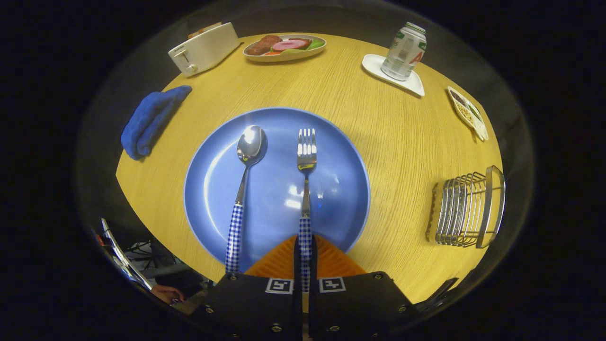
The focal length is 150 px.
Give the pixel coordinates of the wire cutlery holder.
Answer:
(466, 208)

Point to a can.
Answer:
(405, 51)

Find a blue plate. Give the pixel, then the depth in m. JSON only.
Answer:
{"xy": [331, 199], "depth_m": 0.156}

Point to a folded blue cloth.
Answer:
(151,121)

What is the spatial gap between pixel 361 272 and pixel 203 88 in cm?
42.7

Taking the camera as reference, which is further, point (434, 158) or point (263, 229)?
point (434, 158)

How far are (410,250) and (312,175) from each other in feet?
0.542

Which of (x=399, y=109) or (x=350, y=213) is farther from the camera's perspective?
(x=399, y=109)

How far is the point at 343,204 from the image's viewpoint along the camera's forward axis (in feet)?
0.500

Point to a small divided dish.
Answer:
(467, 112)

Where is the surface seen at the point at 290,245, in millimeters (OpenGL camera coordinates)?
(-14, -68, -122)

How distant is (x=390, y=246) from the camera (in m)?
0.143

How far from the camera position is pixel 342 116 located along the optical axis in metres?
0.189

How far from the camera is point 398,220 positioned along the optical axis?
0.497ft

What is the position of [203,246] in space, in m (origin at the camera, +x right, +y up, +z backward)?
(-0.115, -0.089, -0.129)

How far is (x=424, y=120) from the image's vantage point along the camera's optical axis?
0.188 m

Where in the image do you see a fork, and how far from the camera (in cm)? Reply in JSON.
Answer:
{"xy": [306, 180], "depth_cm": 15.9}

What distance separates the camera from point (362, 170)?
0.143 metres

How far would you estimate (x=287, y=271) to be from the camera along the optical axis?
0.268 ft

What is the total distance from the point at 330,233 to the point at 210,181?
15.3 centimetres

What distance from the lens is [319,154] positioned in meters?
0.167

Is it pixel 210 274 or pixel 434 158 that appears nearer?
pixel 210 274

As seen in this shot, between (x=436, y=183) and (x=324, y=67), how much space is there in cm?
30.2
